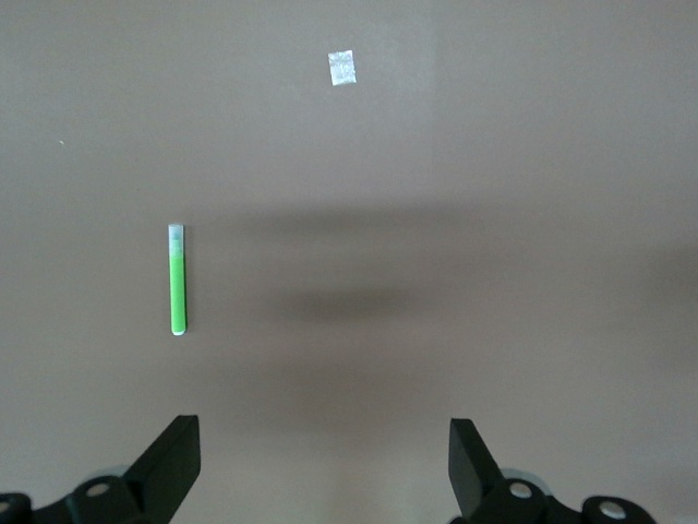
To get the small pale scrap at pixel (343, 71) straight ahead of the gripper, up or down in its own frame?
For pointing at the small pale scrap at pixel (343, 71), the required vertical shift in the gripper's frame is up.
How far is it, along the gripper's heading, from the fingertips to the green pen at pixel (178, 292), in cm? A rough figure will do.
Ignoring sideways offset, the green pen at pixel (178, 292) is ahead of the fingertips along the gripper's pointing direction by 32 cm.
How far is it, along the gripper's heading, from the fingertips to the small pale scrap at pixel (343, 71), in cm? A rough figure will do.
Ignoring sideways offset, the small pale scrap at pixel (343, 71) is ahead of the fingertips along the gripper's pointing direction by 27 cm.
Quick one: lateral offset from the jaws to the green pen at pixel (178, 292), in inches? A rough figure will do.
The lateral move that lines the hand up with the green pen at pixel (178, 292) is 7 in left.
